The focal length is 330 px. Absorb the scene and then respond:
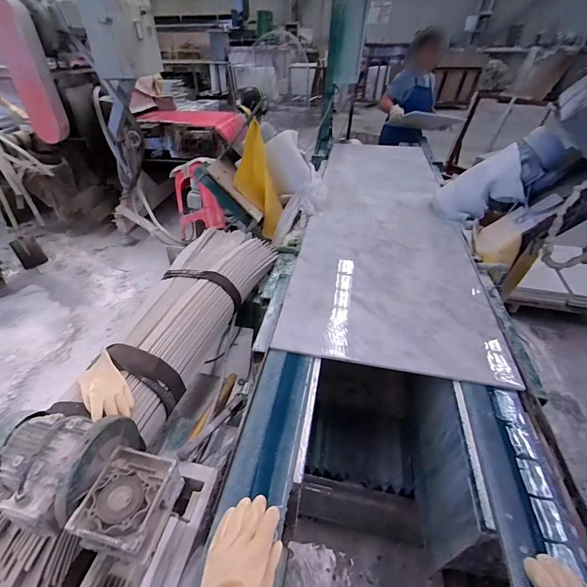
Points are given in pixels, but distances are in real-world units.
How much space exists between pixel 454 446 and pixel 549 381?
162.3cm

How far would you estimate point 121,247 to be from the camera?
2.583m

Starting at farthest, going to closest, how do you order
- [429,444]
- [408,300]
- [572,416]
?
[572,416], [408,300], [429,444]

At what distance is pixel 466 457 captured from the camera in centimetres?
68.8

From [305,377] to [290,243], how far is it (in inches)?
29.24

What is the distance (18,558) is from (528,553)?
0.916m

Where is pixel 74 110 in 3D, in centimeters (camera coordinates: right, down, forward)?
(-144.5, -118.9, 217.2)

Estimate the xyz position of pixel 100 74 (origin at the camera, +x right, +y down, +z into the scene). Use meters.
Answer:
(-1.168, -1.303, 2.021)

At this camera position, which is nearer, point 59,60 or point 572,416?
point 572,416

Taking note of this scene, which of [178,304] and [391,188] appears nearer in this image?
[178,304]

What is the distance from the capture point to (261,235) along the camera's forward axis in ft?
5.168

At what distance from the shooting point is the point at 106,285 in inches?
86.14

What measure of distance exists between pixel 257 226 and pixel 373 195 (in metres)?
0.631

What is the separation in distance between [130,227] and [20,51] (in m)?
1.124

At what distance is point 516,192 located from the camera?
1422 mm

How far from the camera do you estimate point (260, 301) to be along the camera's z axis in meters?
1.189

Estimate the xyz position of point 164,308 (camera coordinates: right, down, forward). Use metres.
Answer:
(-0.411, 0.050, 1.021)

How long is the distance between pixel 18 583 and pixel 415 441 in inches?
40.09

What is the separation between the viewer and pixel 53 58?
1.949 metres

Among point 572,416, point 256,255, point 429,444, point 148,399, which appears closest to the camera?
point 148,399

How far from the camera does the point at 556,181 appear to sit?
53.73 inches

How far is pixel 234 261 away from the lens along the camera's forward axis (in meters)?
1.203

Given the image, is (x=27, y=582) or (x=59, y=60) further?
(x=59, y=60)
